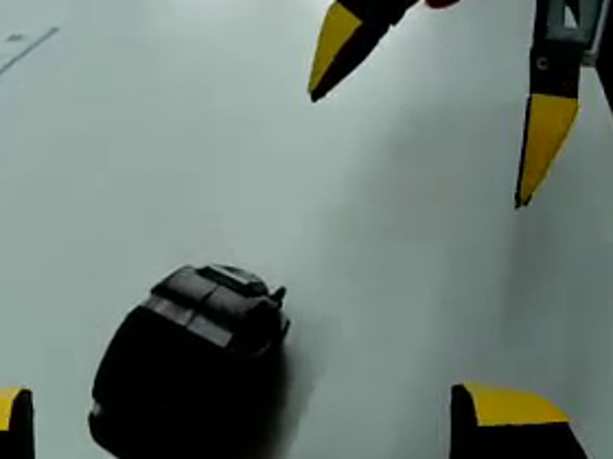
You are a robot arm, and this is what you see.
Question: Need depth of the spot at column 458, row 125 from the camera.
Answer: 0.341 m

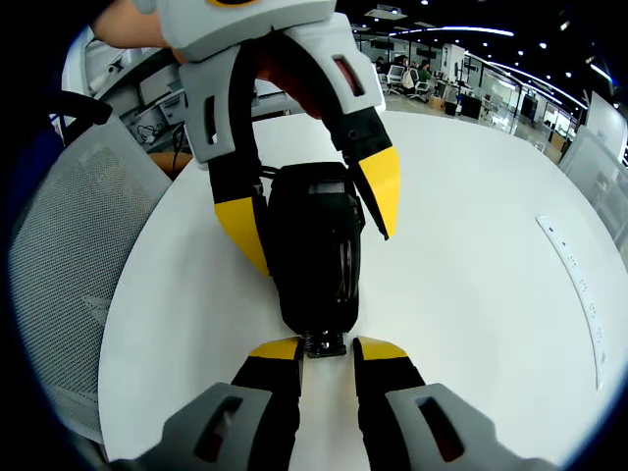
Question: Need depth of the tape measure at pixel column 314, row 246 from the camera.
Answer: 0.088 m

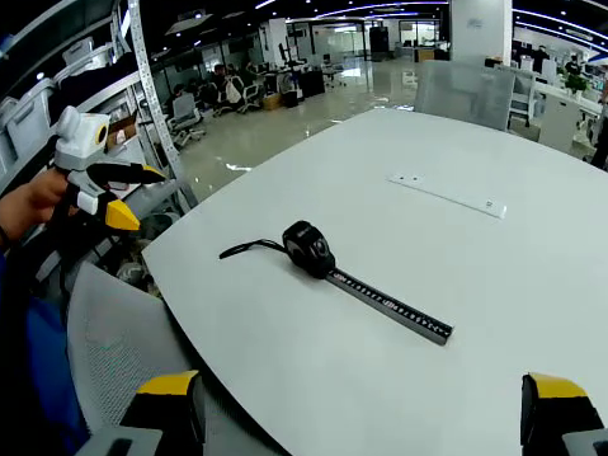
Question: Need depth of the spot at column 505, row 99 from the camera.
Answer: 0.797 m

